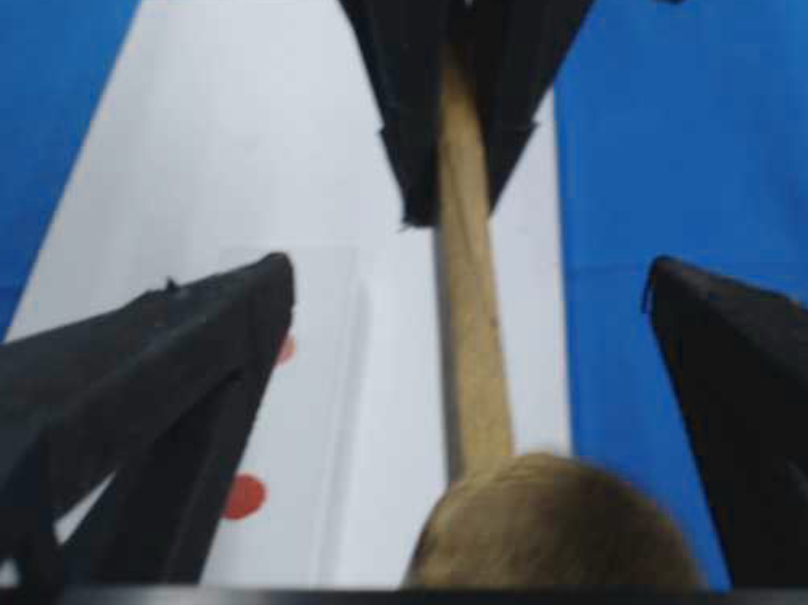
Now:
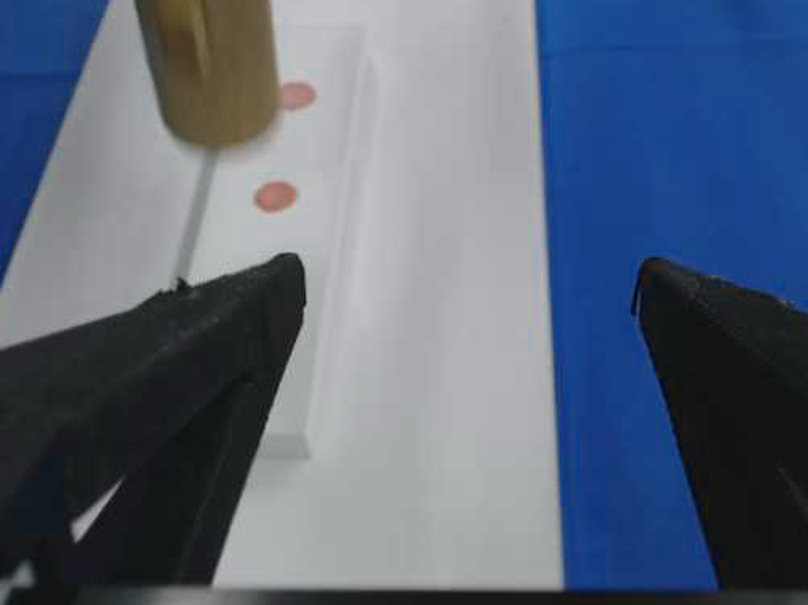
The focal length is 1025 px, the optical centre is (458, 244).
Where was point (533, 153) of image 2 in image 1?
[564, 415]
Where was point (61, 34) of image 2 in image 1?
[10, 233]
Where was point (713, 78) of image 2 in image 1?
hidden
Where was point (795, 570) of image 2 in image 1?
on the gripper
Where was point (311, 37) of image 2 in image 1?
[297, 259]
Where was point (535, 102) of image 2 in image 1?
[565, 341]
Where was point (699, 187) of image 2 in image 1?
hidden
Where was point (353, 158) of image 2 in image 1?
[343, 430]
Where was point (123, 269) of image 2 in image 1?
hidden
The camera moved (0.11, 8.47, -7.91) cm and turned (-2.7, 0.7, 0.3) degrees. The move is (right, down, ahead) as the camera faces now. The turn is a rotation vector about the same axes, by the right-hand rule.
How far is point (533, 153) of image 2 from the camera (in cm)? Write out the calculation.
In image 1: (564, 415)
Lens distortion: small
Corrected for the turn = (564, 415) rotated by (2.7, -0.7, -0.3) degrees = (551, 365)
Disparity in y = 365 − 153 = 212 px
Pixels from centre = 365 − 244 = 121 px
Depth = (focal length × move down − pixels from centre × move ahead) ÷ disparity = (1025 × 8.47 − 121 × (-7.91)) ÷ 212 = (8681.75 − (-957.11)) ÷ 212 = 9638.86 ÷ 212 = 45.5 cm
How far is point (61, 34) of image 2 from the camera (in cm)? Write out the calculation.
In image 1: (10, 233)
Lens distortion: small
Corrected for the turn = (10, 233) rotated by (2.7, -0.7, -0.3) degrees = (-6, 187)
Disparity in y = 187 − 34 = 153 px
Pixels from centre = 187 − 244 = -57 px
Depth = (focal length × move down − pixels from centre × move ahead) ÷ disparity = (1025 × 8.47 − (-57) × (-7.91)) ÷ 153 = (8681.75 − 450.87) ÷ 153 = 8230.88 ÷ 153 = 53.8 cm
